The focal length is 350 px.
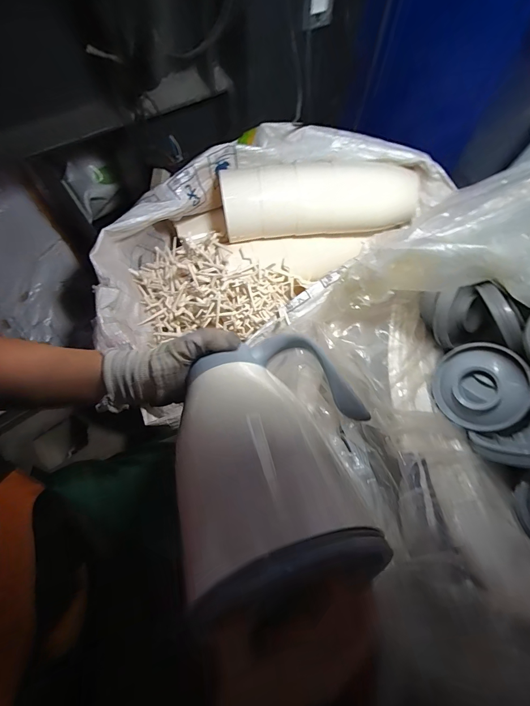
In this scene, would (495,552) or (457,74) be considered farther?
(457,74)

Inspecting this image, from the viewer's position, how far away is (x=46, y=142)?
23.89 inches

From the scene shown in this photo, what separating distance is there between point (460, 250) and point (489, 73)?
1.683ft

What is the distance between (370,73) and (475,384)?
0.661 meters

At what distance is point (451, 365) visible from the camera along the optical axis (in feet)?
1.946

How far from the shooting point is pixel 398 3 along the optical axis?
2.091 ft

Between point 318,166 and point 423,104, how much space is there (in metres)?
0.291

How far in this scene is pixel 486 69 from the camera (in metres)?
0.660

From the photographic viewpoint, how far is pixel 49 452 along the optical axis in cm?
75.0

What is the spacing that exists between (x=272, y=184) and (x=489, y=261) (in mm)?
421

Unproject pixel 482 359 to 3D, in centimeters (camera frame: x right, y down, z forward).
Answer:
(35.6, 1.1, 56.8)

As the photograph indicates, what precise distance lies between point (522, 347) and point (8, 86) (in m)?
0.861

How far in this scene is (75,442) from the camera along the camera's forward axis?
764 mm

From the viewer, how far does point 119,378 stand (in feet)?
1.181

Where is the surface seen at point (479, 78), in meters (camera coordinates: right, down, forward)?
(0.414, -0.530, 0.673)

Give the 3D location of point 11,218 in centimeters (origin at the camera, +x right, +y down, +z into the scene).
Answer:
(-59.5, -31.6, 81.7)

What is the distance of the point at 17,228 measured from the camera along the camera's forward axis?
32.22 inches

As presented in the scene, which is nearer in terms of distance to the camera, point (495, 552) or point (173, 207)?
point (495, 552)

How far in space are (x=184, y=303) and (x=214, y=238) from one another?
0.158m

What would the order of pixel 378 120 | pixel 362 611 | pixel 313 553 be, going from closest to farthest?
pixel 313 553 → pixel 362 611 → pixel 378 120

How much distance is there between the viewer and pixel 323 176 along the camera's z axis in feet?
2.173

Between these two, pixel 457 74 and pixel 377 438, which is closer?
pixel 377 438

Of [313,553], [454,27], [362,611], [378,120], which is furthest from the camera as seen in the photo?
[378,120]
